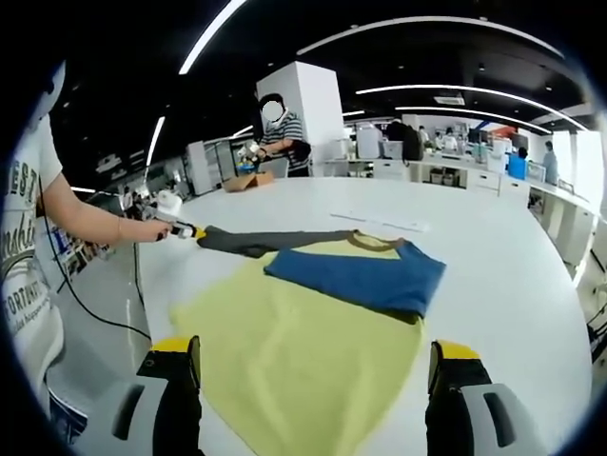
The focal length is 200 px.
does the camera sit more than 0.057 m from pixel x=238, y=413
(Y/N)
Y

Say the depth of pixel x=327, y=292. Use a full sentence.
Pixel x=327, y=292 appears at a camera distance of 0.292 m.

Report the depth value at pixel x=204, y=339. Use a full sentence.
The camera sees pixel x=204, y=339 at a depth of 0.238 m.

